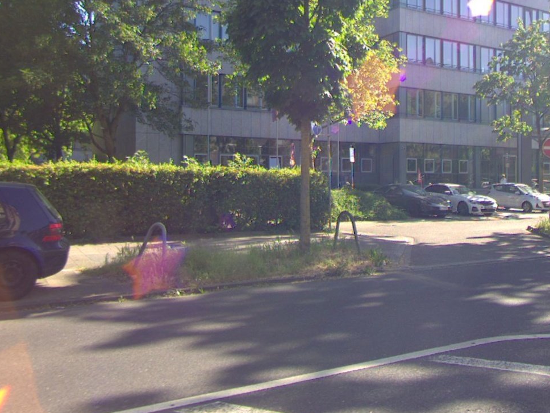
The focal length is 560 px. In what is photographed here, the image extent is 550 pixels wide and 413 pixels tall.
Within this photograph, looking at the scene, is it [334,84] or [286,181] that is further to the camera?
[286,181]

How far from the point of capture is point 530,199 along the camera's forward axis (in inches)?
1162

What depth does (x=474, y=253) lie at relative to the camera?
438 inches

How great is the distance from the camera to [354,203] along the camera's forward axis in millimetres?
23259

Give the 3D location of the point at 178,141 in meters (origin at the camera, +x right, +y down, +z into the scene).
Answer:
(-5.89, -3.83, 34.02)

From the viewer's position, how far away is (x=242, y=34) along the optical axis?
31.3ft

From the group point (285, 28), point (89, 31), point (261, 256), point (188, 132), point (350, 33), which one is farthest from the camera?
point (188, 132)

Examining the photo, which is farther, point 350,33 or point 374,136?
point 374,136

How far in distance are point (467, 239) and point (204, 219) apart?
6.38m

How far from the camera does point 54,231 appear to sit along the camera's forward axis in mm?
7641

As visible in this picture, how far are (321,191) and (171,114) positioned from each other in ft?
48.4

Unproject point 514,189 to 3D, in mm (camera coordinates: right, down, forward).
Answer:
(13168, -913, 30349)

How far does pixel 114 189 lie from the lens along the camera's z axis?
489 inches

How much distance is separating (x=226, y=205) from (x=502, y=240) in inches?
265

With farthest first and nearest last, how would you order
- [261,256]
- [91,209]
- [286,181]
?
[286,181] > [91,209] > [261,256]

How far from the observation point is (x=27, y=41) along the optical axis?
21.6 metres

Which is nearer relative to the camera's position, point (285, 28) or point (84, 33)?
point (285, 28)

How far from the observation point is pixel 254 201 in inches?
557

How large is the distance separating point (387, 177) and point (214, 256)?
1268 inches

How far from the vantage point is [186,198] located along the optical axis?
1374 centimetres

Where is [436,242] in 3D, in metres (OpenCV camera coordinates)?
(3.76, 0.79, 13.00)

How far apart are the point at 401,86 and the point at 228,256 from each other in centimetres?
3256

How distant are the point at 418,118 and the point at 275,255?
3246 cm
